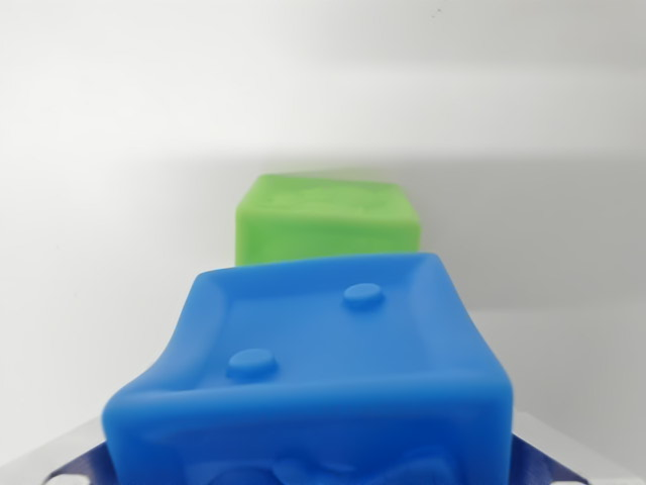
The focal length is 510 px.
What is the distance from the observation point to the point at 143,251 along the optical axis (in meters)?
0.198

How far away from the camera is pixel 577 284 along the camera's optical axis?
0.201 meters

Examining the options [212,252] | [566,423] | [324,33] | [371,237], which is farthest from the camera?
[566,423]

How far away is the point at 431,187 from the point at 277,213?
0.071 m

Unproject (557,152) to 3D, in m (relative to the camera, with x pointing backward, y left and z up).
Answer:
(-0.187, -0.082, 0.033)

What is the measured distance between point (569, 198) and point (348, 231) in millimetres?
98

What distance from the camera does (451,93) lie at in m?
0.181

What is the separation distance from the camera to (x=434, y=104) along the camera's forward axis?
0.598ft

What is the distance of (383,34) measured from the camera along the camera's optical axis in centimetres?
17.6

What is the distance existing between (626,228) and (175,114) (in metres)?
0.172

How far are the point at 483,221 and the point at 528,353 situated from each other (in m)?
0.060

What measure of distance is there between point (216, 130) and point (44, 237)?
0.260 ft

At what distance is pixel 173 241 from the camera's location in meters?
0.197

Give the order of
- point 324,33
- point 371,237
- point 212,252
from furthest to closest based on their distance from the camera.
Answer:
point 212,252 → point 324,33 → point 371,237

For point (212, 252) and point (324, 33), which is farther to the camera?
point (212, 252)

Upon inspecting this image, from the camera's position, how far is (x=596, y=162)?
0.615ft

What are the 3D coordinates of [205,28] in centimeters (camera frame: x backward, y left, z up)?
(-17.5, 4.3, 7.3)

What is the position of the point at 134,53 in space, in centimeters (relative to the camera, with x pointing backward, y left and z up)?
(-17.8, 6.8, 6.6)

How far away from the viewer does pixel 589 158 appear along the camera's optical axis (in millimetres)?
187

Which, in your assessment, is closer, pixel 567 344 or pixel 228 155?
pixel 228 155

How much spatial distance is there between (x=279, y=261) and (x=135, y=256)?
0.081 m

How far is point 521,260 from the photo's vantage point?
0.198 metres

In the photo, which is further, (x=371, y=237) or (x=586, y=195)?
(x=586, y=195)
